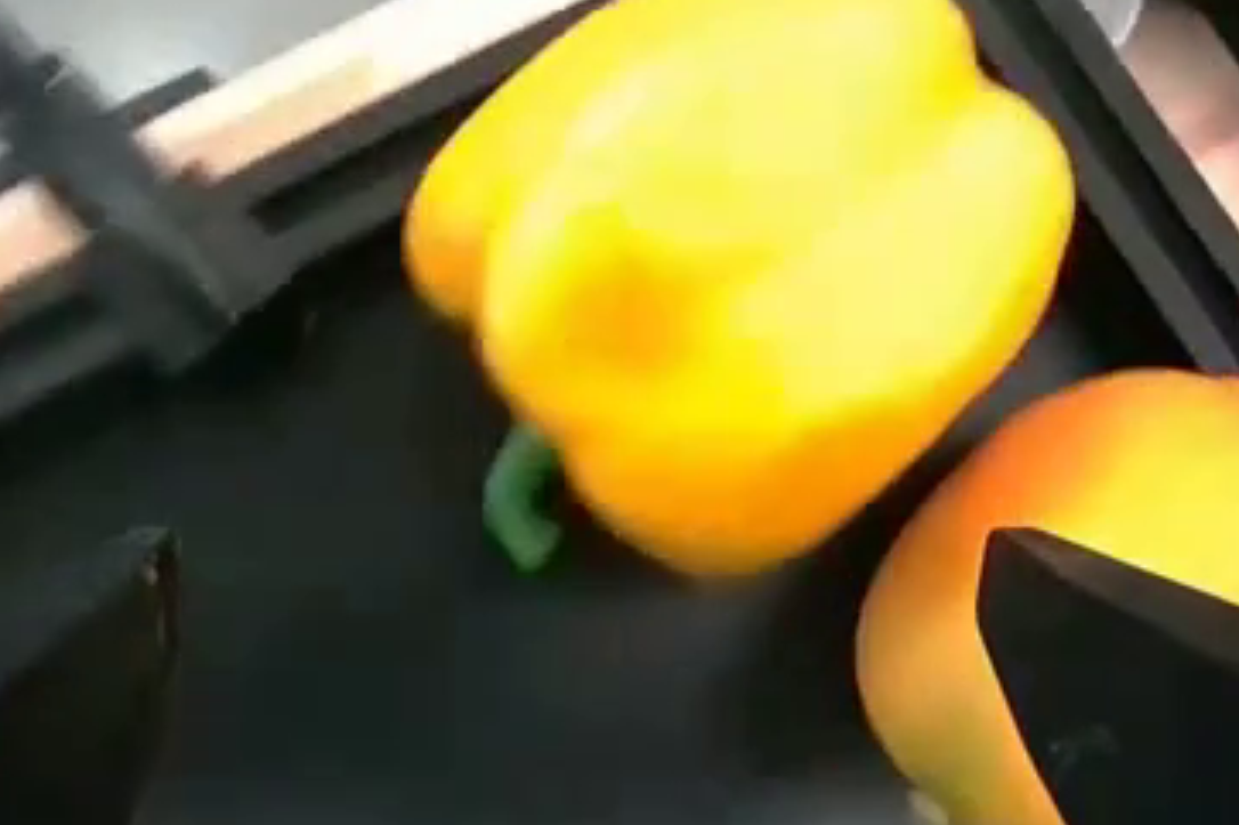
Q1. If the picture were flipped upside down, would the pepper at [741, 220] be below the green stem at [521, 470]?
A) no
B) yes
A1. B)

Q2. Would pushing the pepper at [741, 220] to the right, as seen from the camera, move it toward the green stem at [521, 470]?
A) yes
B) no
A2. B)

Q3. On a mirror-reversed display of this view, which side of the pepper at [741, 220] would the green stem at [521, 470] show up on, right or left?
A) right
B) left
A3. A)

